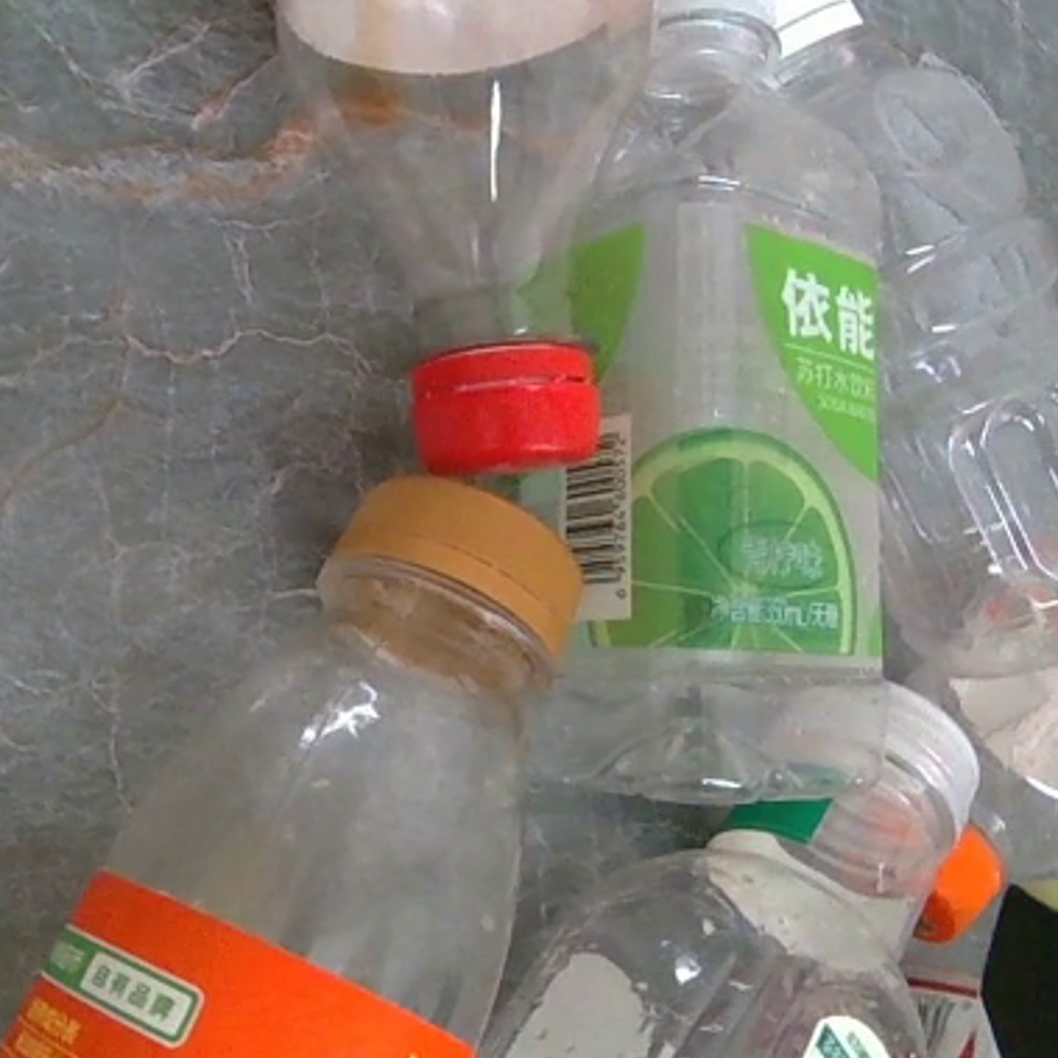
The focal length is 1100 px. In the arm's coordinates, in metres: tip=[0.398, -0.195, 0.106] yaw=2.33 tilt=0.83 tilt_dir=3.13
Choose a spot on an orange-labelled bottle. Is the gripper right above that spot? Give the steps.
Orange-labelled bottle: at (283, 939)
Where the gripper would land: (209, 861)
Error right in the image ≈ 0.005 m
Error up in the image ≈ -0.008 m
Image right, in the arm's axes = (cos(yaw), sin(yaw)) = (cos(2.33), sin(2.33)) = (-0.688, 0.725)
Image up, in the arm's axes = (-sin(yaw), cos(yaw)) = (-0.725, -0.688)
Move = error right · image right + error up · image up = 0.005 · (-0.688, 0.725) + (-0.008) · (-0.725, -0.688) = (0.002, 0.009) m
Target = tip + move = (0.398, -0.195) + (0.002, 0.009) = (0.400, -0.186) m
Distance to move = √(0.002² + 0.009²) = 0.009 m
Lined up (within 0.02 m)? 0.009 < 0.02, so yes
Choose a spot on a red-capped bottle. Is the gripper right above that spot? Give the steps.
Red-capped bottle: at (487, 171)
Where the gripper would land: (209, 861)
Error right in the image ≈ 0.047 m
Error up in the image ≈ 0.100 m
Image right, in the arm's axes = (cos(yaw), sin(yaw)) = (cos(2.33), sin(2.33)) = (-0.688, 0.725)
Image up, in the arm's axes = (-sin(yaw), cos(yaw)) = (-0.725, -0.688)
Move = error right · image right + error up · image up = 0.047 · (-0.688, 0.725) + 0.100 · (-0.725, -0.688) = (-0.105, -0.035) m
Target = tip + move = (0.398, -0.195) + (-0.105, -0.035) = (0.293, -0.230) m
Distance to move = √((-0.105)² + (-0.035)²) = 0.111 m
Lined up (within 0.02 m)? 0.111 ≥ 0.02, so no
